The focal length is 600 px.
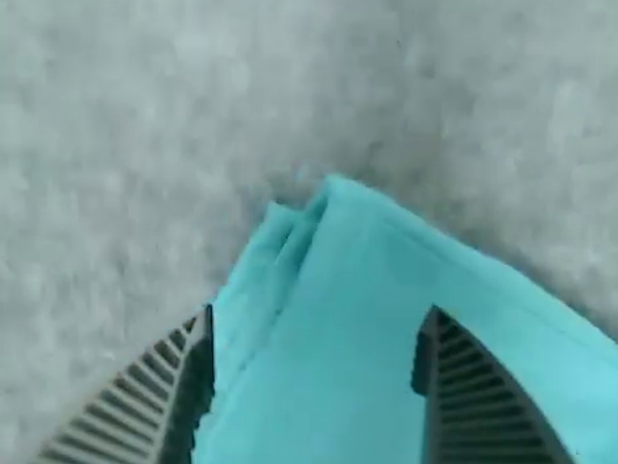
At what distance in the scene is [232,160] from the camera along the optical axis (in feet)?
0.637

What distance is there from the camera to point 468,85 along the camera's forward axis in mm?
203

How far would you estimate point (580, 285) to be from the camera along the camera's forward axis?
0.695 ft

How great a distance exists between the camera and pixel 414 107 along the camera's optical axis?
20.2cm

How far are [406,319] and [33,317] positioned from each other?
0.380ft

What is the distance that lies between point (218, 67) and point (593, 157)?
0.419 feet

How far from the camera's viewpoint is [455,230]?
206 mm

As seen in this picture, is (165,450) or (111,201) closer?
(165,450)

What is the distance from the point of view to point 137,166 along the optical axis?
189mm

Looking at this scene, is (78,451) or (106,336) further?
(106,336)

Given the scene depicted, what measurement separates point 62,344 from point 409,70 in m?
0.144

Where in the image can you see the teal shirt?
(376,356)

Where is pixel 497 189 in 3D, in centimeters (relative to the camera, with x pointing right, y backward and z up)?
(6.3, -20.7, 1.4)

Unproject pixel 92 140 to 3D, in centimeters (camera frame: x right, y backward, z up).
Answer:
(-6.9, -18.6, 2.9)

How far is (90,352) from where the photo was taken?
0.189 m

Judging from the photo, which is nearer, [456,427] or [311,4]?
[456,427]

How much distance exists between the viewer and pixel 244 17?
7.52 inches

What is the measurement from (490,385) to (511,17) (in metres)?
0.141
